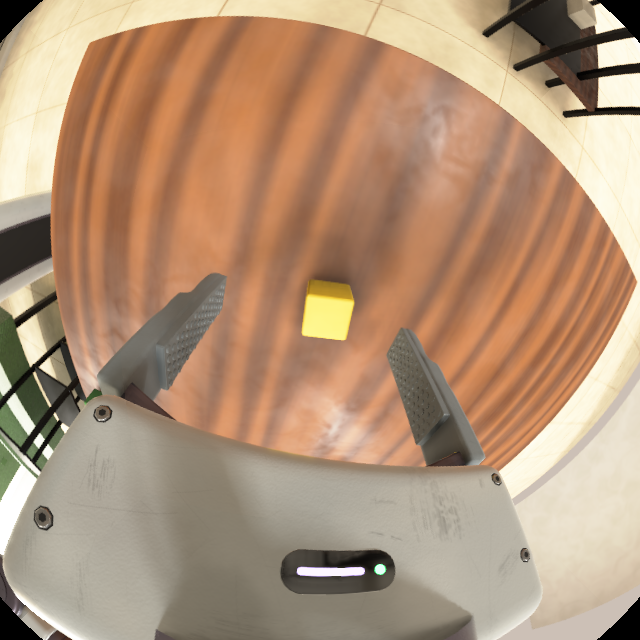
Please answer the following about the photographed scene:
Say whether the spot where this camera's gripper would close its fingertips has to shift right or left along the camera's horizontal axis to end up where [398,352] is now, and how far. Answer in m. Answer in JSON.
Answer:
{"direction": "right", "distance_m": 0.050}

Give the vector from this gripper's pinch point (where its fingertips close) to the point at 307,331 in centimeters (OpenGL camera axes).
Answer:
(-0.3, -0.8, -0.8)

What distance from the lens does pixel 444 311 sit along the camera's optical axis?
17.9cm

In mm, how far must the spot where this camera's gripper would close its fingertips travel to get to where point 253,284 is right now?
52

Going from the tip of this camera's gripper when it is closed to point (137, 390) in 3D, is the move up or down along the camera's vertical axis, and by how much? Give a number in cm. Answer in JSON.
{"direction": "down", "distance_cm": 2.1}

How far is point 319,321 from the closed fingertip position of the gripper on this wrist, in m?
0.006

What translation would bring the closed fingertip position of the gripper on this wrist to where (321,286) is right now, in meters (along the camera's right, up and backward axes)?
(0.005, 0.020, -0.010)

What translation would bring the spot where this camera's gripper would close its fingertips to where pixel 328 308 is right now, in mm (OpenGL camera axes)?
(9, 6, 0)

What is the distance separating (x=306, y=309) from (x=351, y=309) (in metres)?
0.026

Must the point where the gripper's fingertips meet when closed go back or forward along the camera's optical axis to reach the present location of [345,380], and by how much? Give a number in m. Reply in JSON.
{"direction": "forward", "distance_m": 0.063}

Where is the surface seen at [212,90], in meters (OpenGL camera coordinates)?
(-0.068, 0.144, -0.104)

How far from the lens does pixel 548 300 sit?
0.172 meters

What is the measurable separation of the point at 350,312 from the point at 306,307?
0.084 ft

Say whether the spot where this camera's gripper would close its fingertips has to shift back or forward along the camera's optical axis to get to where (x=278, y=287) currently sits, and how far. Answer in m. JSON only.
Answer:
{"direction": "forward", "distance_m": 0.024}

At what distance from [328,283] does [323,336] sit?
3.5 centimetres

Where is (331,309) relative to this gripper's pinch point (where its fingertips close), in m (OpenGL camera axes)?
(0.011, 0.005, -0.001)

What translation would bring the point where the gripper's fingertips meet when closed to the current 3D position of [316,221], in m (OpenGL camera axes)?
(0.002, 0.060, -0.003)

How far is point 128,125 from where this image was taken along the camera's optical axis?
10.7 centimetres

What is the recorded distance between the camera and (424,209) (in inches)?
5.65

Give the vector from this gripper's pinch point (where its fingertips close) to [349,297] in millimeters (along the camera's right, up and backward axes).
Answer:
(22, 12, -1)
